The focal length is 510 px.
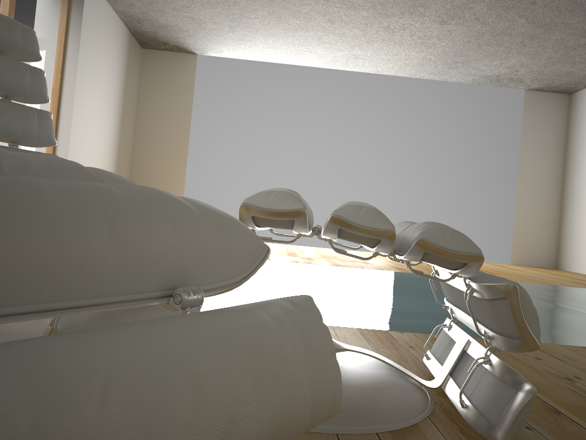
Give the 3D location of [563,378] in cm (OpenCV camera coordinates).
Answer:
(76, 49, 142)

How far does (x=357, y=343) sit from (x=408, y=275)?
2579 millimetres

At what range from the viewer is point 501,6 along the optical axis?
15.0 ft

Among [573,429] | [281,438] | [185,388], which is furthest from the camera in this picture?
[573,429]

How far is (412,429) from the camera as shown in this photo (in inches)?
38.0

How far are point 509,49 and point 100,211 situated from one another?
6066 millimetres

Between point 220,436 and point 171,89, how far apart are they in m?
6.91

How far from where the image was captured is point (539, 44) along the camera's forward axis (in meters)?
5.41

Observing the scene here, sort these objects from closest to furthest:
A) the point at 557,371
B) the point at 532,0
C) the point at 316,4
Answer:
the point at 557,371 < the point at 532,0 < the point at 316,4

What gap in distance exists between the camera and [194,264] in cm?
47

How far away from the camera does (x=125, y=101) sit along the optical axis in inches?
248

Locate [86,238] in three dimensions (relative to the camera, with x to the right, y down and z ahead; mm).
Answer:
(-153, 25, 375)

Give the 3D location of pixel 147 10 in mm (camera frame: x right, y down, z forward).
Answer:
(-1558, -2089, 5448)

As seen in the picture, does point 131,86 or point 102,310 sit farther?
point 131,86

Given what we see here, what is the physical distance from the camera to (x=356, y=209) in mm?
931

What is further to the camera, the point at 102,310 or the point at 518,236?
the point at 518,236

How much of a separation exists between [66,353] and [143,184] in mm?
6785

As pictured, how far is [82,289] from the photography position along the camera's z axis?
37 cm

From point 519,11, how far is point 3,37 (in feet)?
14.6

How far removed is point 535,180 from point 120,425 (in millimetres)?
7651

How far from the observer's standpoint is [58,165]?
0.54m

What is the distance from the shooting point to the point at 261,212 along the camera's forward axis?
923 mm

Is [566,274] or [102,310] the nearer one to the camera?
[102,310]
